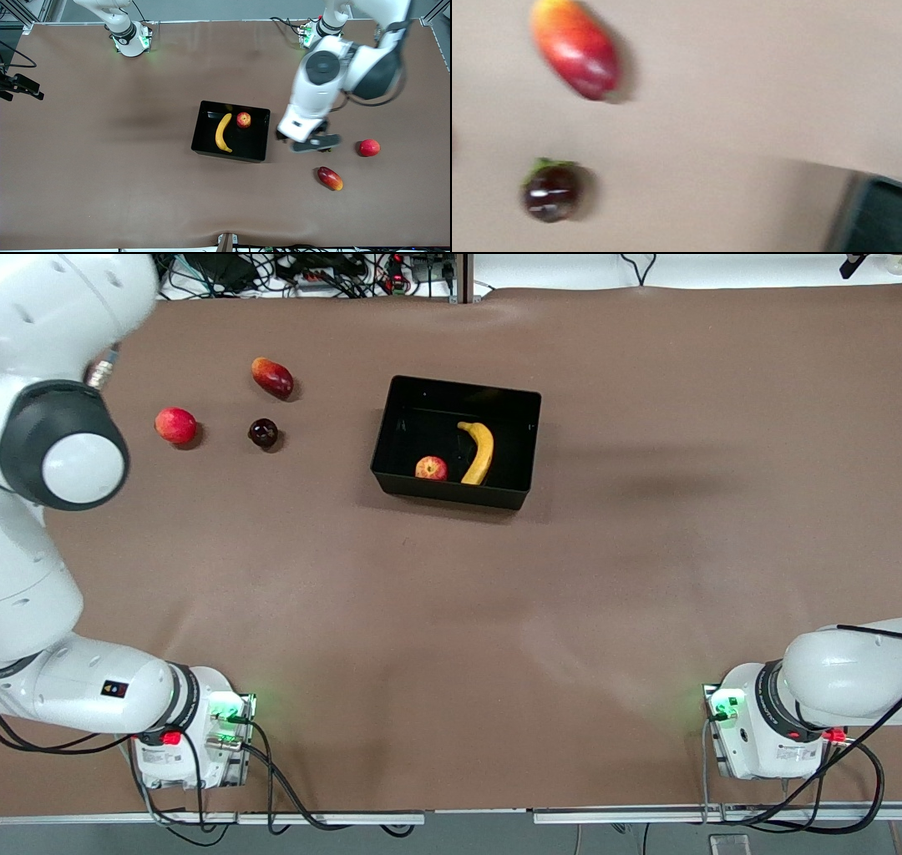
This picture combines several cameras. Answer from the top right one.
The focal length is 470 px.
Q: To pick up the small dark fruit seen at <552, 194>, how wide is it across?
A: 5.7 cm
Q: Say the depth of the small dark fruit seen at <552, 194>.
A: 47.0 cm
